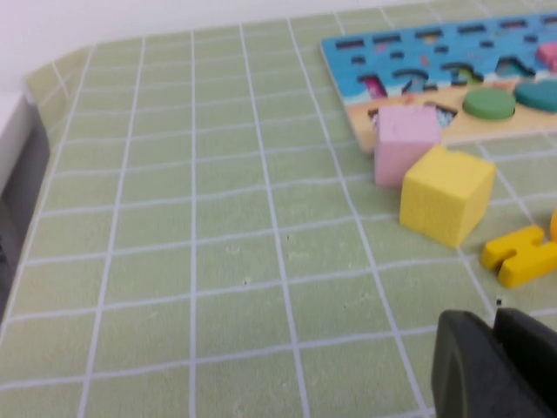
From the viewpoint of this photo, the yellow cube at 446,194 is 27.9 centimeters away.
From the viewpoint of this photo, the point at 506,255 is 28.0 centimeters away.
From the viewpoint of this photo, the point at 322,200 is 33.7 centimeters away.
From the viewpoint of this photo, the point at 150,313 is 27.6 centimeters away.
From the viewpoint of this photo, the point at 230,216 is 33.1 centimeters away.
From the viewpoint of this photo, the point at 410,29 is 51.2 centimeters away.
